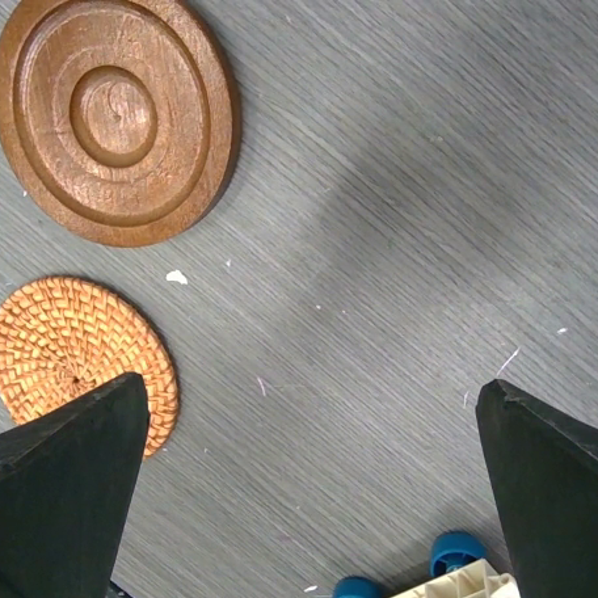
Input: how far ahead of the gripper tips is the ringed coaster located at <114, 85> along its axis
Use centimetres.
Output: ~14.5 centimetres.
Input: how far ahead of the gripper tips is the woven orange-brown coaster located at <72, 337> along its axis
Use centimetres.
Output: ~9.4 centimetres.
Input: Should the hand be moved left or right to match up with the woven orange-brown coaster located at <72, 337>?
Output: Left.
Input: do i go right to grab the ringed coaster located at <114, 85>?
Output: No.
